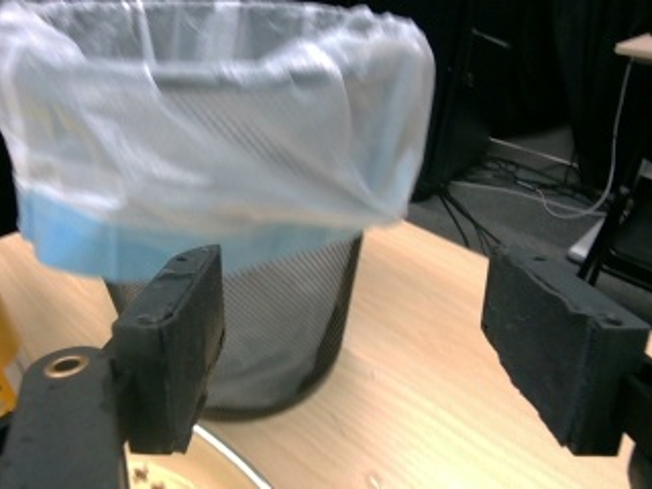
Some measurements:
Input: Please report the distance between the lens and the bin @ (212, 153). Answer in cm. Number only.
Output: 18.2
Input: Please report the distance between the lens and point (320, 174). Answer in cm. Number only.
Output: 20.9
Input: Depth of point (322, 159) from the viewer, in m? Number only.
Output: 0.205
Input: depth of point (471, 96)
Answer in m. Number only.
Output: 1.736
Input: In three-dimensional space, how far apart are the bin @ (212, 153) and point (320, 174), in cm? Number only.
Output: 5.2
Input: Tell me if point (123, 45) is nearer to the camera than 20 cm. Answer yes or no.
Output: no
